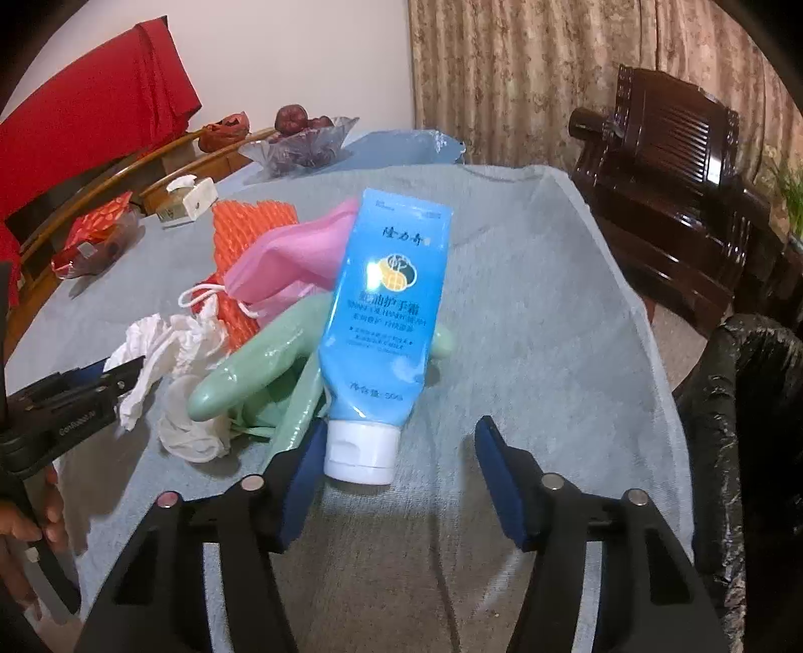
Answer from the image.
the blue cream tube_width (meters): 0.044
the green glove observed depth (meters): 0.121
camera-to-blue cream tube distance (meters): 0.128
